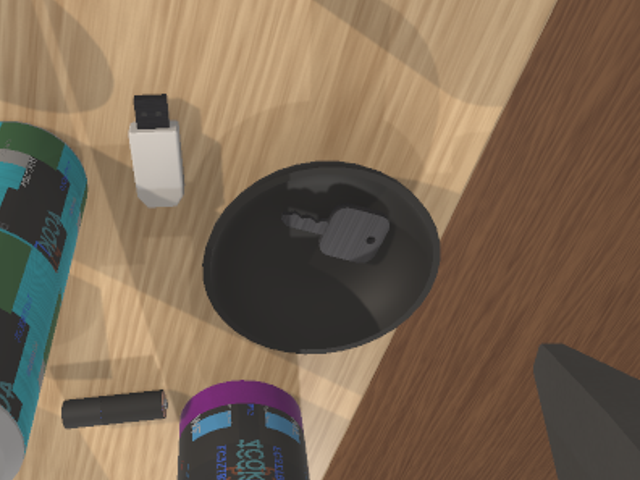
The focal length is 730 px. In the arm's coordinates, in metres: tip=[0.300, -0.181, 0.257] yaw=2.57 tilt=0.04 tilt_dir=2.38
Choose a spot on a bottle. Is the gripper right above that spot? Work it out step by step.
Bottle: pixel (243, 466)
Going straight down, the gripper lands at: (236, 6)
Error right in the image ~ -0.006 m
Error up in the image ~ -0.189 m
Image right, in the arm's axes = (cos(yaw), sin(yaw)) = (cos(2.57), sin(2.57)) = (-0.841, 0.541)
Image up, in the arm's axes = (-sin(yaw), cos(yaw)) = (-0.541, -0.841)
Move = error right * image right + error up * image up = -0.006 * (-0.841, 0.541) + (-0.189) * (-0.541, -0.841) = (0.107, 0.156) m
Target = tip + move = (0.300, -0.181) + (0.107, 0.156) = (0.407, -0.025) m
Distance to move = sqrt(0.107**2 + 0.156**2) = 0.189 m
Lined up (within 0.02 m)? 0.189 >= 0.02, so no
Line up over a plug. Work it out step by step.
Plug: pixel (155, 152)
Going straight down, the gripper lands at: (236, 6)
Error right in the image ~ -0.032 m
Error up in the image ~ -0.052 m
Image right, in the arm's axes = (cos(yaw), sin(yaw)) = (cos(2.57), sin(2.57)) = (-0.841, 0.541)
Image up, in the arm's axes = (-sin(yaw), cos(yaw)) = (-0.541, -0.841)
Move = error right * image right + error up * image up = -0.032 * (-0.841, 0.541) + (-0.052) * (-0.541, -0.841) = (0.055, 0.026) m
Target = tip + move = (0.300, -0.181) + (0.055, 0.026) = (0.355, -0.155) m
Distance to move = sqrt(0.055**2 + 0.026**2) = 0.061 m
Lined up before moving (within 0.02 m)? 0.061 >= 0.02, so no
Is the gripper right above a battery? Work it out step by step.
Battery: pixel (113, 409)
Going straight down, the gripper lands at: (236, 6)
Error right in the image ~ -0.068 m
Error up in the image ~ -0.192 m
Image right, in the arm's axes = (cos(yaw), sin(yaw)) = (cos(2.57), sin(2.57)) = (-0.841, 0.541)
Image up, in the arm's axes = (-sin(yaw), cos(yaw)) = (-0.541, -0.841)
Move = error right * image right + error up * image up = -0.068 * (-0.841, 0.541) + (-0.192) * (-0.541, -0.841) = (0.161, 0.125) m
Target = tip + move = (0.300, -0.181) + (0.161, 0.125) = (0.461, -0.056) m
Distance to move = sqrt(0.161**2 + 0.125**2) = 0.204 m
Lined up (within 0.02 m)? 0.204 >= 0.02, so no
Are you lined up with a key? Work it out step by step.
Key: pixel (345, 231)
Going straight down, the gripper lands at: (236, 6)
Error right in the image ~ 0.041 m
Error up in the image ~ -0.093 m
Image right, in the arm's axes = (cos(yaw), sin(yaw)) = (cos(2.57), sin(2.57)) = (-0.841, 0.541)
Image up, in the arm's axes = (-sin(yaw), cos(yaw)) = (-0.541, -0.841)
Move = error right * image right + error up * image up = 0.041 * (-0.841, 0.541) + (-0.093) * (-0.541, -0.841) = (0.016, 0.100) m
Target = tip + move = (0.300, -0.181) + (0.016, 0.100) = (0.316, -0.081) m
Distance to move = sqrt(0.016**2 + 0.100**2) = 0.101 m
Lined up (within 0.02 m)? 0.101 >= 0.02, so no
